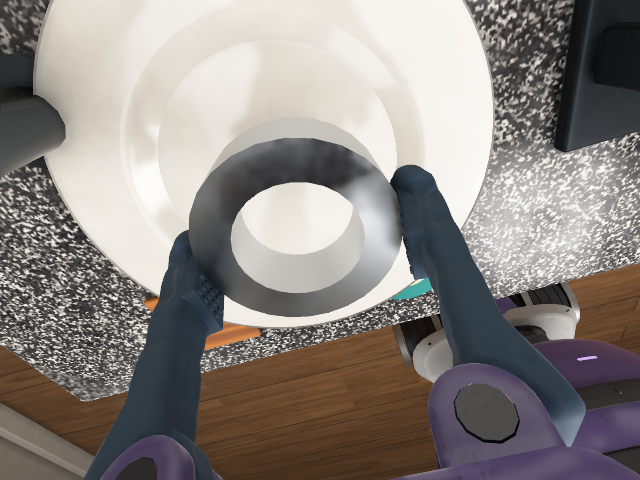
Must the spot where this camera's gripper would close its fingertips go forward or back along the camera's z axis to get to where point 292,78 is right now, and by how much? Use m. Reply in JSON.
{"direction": "forward", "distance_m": 0.037}

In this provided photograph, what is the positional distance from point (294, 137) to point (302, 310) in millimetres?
72

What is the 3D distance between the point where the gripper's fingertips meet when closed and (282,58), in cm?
9.8

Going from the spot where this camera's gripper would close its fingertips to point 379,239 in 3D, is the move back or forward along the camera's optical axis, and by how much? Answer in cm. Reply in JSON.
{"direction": "back", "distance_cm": 2.2}

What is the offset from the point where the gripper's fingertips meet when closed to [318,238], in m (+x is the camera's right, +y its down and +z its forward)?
(0.006, 0.004, 0.098)

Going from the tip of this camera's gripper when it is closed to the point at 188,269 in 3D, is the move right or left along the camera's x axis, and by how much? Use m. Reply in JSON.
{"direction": "left", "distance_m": 0.041}

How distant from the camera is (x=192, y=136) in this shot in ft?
0.61

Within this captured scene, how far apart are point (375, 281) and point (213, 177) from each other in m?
0.07

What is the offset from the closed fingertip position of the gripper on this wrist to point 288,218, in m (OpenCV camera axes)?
(-0.015, -0.010, 0.087)

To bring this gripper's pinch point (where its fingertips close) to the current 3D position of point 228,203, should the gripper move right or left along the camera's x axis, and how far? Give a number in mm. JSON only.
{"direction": "left", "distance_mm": 22}

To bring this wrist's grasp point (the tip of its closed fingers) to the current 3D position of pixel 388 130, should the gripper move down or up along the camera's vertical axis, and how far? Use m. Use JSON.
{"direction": "up", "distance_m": 0.062}

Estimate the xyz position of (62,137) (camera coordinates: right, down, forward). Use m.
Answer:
(-0.137, -0.054, 0.165)

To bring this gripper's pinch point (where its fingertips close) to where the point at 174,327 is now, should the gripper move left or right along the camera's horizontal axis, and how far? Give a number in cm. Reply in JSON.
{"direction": "left", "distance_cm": 3.7}

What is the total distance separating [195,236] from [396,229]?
7.0 cm

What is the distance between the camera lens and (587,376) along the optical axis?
1.529ft

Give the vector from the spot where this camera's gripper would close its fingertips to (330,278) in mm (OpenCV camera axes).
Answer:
(12, 21, -8)

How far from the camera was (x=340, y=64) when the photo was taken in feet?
0.56

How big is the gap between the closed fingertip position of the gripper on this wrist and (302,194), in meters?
0.08

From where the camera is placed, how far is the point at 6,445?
183.5 centimetres

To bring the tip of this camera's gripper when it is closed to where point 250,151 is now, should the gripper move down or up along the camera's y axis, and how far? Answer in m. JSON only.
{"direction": "up", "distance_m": 0.021}
